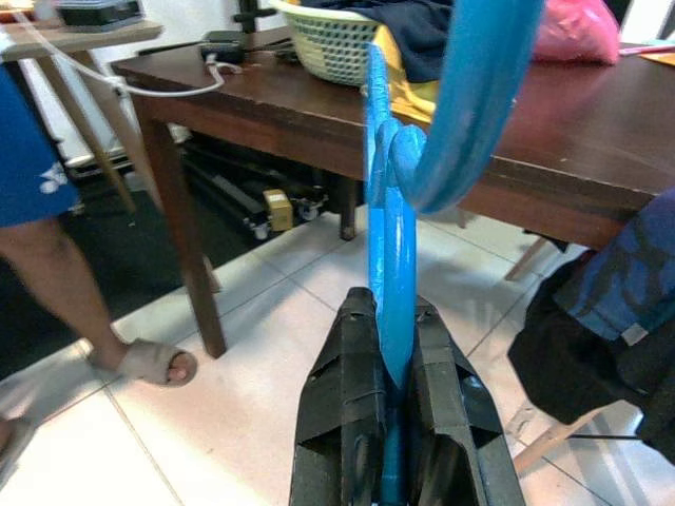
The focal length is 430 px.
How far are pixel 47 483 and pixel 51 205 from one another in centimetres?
52.4

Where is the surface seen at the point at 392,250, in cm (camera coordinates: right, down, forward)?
(1.0, 0.1, 7.9)

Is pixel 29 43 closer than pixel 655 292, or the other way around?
pixel 655 292

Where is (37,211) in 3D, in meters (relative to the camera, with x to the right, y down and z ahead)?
(-0.452, -0.053, 0.643)

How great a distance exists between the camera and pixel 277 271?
3.981 ft

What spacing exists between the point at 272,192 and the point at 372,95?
48.84 inches

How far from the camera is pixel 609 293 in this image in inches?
14.18

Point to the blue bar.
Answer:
(385,253)

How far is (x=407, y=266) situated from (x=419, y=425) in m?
0.027

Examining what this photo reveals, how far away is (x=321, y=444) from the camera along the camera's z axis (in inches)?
2.54

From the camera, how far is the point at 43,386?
94.8cm

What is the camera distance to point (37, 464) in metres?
0.813

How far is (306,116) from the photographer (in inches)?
18.42

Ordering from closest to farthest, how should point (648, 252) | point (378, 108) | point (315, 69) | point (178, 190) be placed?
point (378, 108) → point (648, 252) → point (315, 69) → point (178, 190)

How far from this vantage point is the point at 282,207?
4.259ft

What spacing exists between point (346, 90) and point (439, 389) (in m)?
0.503

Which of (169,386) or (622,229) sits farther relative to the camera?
(169,386)

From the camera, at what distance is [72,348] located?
102.6 centimetres
